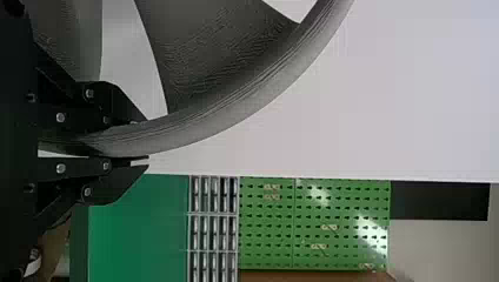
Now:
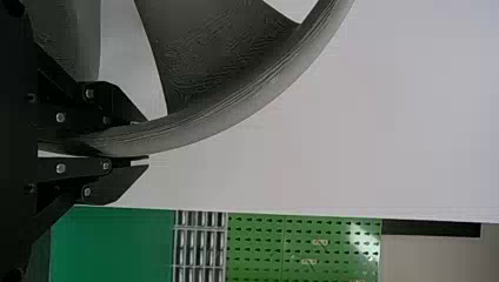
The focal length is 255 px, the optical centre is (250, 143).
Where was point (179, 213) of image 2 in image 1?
[192, 197]
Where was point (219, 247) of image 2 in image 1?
[231, 232]
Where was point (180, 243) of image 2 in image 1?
[194, 229]
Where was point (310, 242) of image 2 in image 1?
[319, 227]
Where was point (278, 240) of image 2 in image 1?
[288, 225]
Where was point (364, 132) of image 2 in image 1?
[372, 101]
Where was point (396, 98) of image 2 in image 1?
[402, 69]
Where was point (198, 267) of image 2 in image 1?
[211, 251]
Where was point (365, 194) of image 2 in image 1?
[375, 159]
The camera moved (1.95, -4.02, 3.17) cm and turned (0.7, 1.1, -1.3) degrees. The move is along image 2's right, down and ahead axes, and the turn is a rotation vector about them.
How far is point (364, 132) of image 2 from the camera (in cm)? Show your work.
In image 1: (372, 101)
Lens distortion: small
With the camera's turn undone = (372, 101) rotated by (-0.7, -1.1, 1.3) degrees = (367, 107)
Shift in y = 107 - 132 = -25 px
Pixels from centre = 107 - 143 = -36 px
Depth = (focal length * move down - pixels from centre * move ahead) / shift = (255 * (-4.02) - (-36) * 3.17) / (-25) = (-1025.1 - (-114.12)) / (-25) = -910.98 / (-25) = 36.4 cm
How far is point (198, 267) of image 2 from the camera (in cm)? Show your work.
In image 1: (211, 251)
Lens distortion: small
With the camera's turn undone = (211, 251) rotated by (-0.7, -1.1, 1.3) degrees = (203, 254)
Shift in y = 254 - 267 = -13 px
Pixels from centre = 254 - 143 = 111 px
Depth = (focal length * move down - pixels from centre * move ahead) / shift = (255 * (-4.02) - 111 * 3.17) / (-13) = (-1025.1 - 351.87) / (-13) = -1376.97 / (-13) = 105.9 cm
